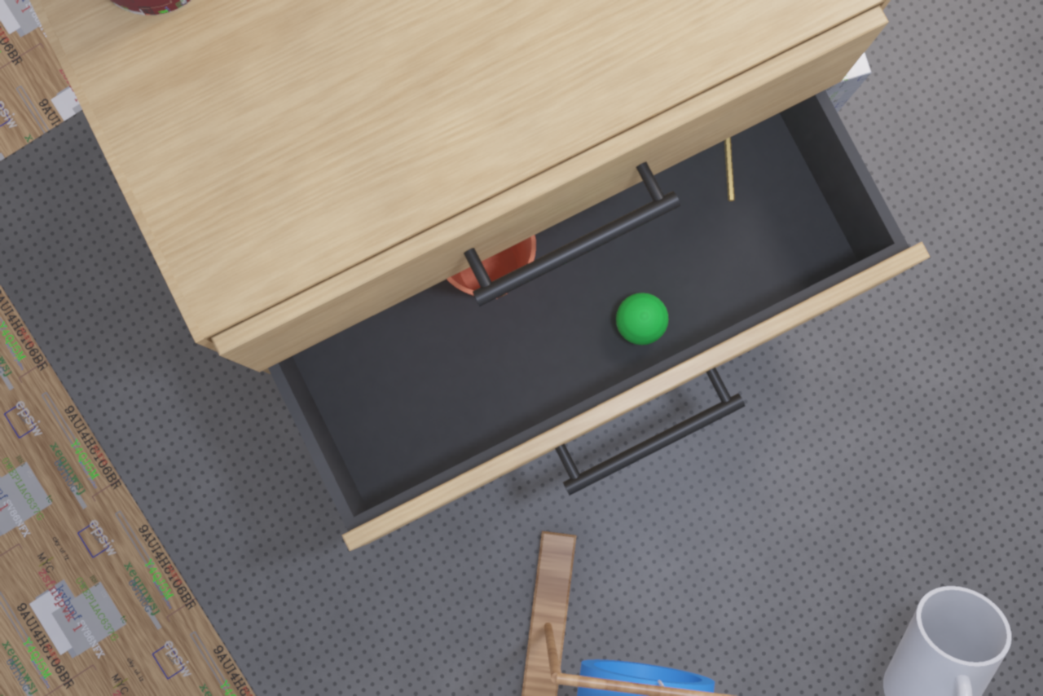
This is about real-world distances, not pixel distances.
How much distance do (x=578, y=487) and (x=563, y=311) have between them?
15.3cm

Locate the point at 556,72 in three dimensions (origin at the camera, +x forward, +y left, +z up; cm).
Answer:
(85.6, -2.1, 16.4)

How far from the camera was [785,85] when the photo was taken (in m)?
0.905

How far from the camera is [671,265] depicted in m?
1.124

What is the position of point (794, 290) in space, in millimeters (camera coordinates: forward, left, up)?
(1122, -213, 45)

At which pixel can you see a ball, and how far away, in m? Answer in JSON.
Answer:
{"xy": [642, 319], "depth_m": 1.080}

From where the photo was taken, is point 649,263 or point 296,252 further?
point 649,263

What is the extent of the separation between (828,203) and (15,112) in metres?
1.546

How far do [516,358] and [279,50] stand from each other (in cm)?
34.9

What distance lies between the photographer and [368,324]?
3.675 ft

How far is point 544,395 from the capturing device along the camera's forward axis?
1115mm

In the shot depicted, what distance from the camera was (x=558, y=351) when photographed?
1.118 metres

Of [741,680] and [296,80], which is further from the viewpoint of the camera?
[741,680]

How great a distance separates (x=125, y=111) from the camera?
2.801 ft

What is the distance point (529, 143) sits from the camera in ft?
2.794

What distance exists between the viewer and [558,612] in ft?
4.048

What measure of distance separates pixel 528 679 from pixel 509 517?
0.455 feet

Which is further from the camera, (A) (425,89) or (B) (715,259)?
(B) (715,259)
